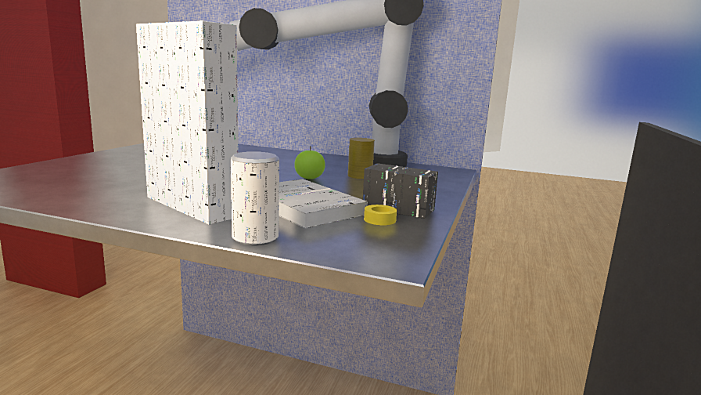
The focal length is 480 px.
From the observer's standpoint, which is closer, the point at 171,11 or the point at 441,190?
the point at 441,190

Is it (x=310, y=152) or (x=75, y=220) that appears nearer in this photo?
(x=75, y=220)

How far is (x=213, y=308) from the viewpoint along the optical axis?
5.480 feet

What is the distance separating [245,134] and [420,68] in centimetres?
57.0

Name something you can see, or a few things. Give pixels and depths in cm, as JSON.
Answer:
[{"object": "cylinder", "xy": [360, 156], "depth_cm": 108.4}, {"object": "book", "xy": [316, 204], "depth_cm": 78.9}, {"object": "can", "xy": [255, 197], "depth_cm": 64.2}, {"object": "box", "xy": [189, 114], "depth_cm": 72.3}]

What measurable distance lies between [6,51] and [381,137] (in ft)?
4.87

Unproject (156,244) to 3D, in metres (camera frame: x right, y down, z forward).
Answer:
(-0.281, 0.068, 0.688)

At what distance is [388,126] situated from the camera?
3.900ft

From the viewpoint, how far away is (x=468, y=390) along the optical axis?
58.49 inches

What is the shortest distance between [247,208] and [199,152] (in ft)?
0.47

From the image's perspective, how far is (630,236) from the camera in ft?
3.54

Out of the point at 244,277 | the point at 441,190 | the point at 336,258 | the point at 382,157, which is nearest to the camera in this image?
the point at 336,258

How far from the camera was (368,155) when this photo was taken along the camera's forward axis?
108.8 cm

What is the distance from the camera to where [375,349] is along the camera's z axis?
1496 millimetres

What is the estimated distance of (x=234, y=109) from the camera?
28.71 inches

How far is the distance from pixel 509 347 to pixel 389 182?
117.9 centimetres

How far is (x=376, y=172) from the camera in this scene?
2.764 ft

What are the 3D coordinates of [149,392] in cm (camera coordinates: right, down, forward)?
(-59.5, 57.4, 140.8)
